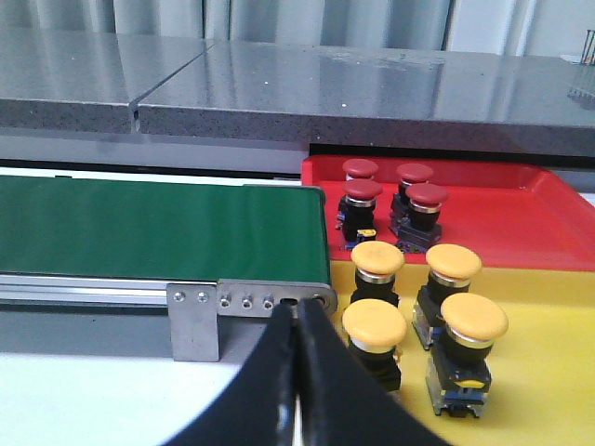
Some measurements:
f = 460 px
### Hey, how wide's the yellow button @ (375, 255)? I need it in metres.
0.037 metres.

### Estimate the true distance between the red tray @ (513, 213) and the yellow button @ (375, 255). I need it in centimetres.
31.3 centimetres.

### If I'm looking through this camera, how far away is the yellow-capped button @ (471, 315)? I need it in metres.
0.276 metres.

